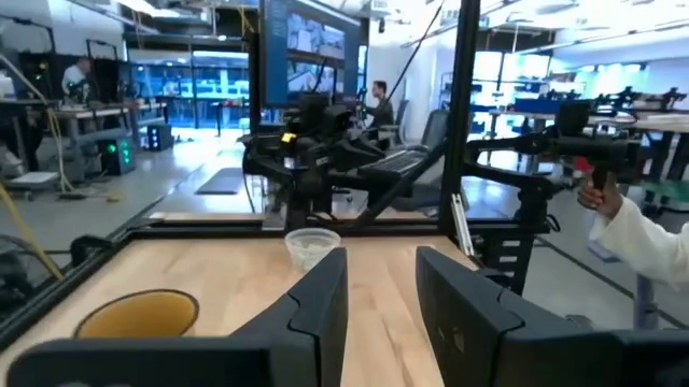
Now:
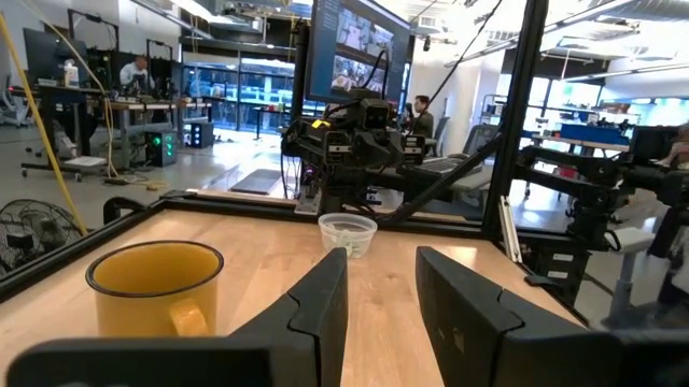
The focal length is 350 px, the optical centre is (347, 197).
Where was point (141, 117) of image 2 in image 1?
[91, 125]
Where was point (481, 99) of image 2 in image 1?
[439, 77]
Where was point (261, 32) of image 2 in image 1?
[210, 24]
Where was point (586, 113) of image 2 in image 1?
[538, 84]
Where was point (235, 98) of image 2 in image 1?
[190, 94]
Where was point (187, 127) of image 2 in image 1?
[143, 130]
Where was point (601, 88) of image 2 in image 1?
[550, 58]
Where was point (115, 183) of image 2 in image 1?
[71, 197]
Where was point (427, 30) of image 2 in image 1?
[381, 13]
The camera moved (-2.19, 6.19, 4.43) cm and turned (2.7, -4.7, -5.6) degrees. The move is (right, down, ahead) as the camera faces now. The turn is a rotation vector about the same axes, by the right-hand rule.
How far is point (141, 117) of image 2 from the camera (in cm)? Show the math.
Match in image 1: (91, 125)
Lens distortion: small
With the camera's turn undone = (91, 125) rotated by (-2.7, 4.7, 5.6) degrees = (142, 124)
Parallax in y = 124 - 117 = 7 px, too small to triangulate
Depth ≈ 485.9 cm
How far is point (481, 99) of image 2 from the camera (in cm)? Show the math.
Match in image 1: (439, 77)
Lens distortion: small
With the camera's turn undone = (439, 77) rotated by (-2.7, 4.7, 5.6) degrees = (480, 103)
Parallax in y = 103 - 99 = 4 px, too small to triangulate
Depth ≈ 504.6 cm
